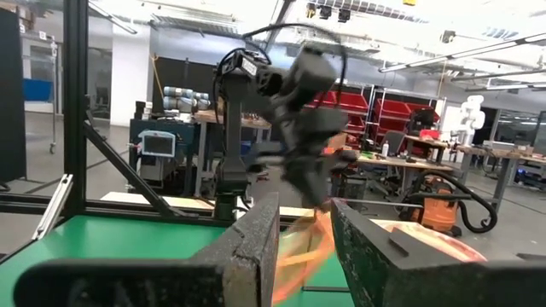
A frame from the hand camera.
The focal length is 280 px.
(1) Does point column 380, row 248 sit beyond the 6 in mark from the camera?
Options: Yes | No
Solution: No
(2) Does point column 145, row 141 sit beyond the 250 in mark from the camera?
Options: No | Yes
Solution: No
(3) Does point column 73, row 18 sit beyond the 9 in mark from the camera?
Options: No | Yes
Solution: Yes
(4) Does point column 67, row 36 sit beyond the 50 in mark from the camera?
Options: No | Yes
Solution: No
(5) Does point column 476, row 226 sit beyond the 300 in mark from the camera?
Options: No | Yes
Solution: No
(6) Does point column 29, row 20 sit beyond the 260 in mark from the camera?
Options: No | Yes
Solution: No
